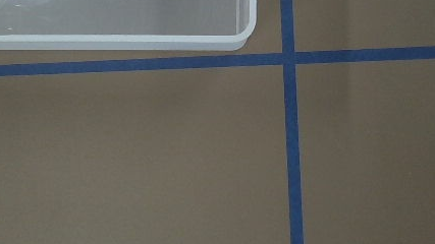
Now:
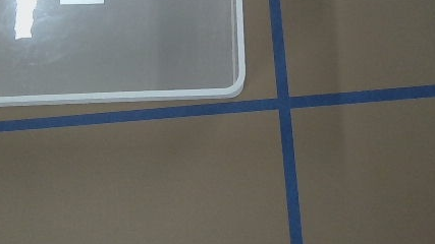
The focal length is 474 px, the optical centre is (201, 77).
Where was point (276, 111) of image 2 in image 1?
[281, 66]
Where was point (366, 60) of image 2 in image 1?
[377, 16]
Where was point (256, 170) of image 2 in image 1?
[256, 126]
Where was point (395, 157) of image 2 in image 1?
[401, 118]
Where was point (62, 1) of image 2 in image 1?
out of view
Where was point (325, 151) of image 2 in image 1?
[329, 110]
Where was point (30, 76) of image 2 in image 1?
[17, 19]
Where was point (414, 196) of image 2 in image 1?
[418, 159]
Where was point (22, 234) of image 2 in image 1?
[7, 185]
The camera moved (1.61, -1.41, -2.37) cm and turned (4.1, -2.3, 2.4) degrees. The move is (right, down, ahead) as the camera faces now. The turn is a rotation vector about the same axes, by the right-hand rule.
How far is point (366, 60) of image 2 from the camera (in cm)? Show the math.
Same point in image 1: (377, 16)
Lens distortion: small
Corrected for the turn = (377, 16) rotated by (-4.1, 2.3, -2.4) degrees = (396, 42)
Shift in x = 396 − 366 = 30 px
Pixels from centre = 396 − 201 = 195 px
Depth = (focal length × move right − pixels from centre × move ahead) / shift = (474 × 1.61 − 195 × (-2.37)) / 30 = (763.14 − (-462.15)) / 30 = 1225.29 / 30 = 40.8 cm
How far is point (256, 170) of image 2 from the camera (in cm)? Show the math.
Same point in image 1: (256, 126)
Lens distortion: small
Corrected for the turn = (256, 126) rotated by (-4.1, 2.3, -2.4) degrees = (279, 158)
Shift in x = 279 − 256 = 23 px
Pixels from centre = 279 − 201 = 78 px
Depth = (focal length × move right − pixels from centre × move ahead) / shift = (474 × 1.61 − 78 × (-2.37)) / 23 = (763.14 − (-184.86)) / 23 = 948 / 23 = 41.2 cm
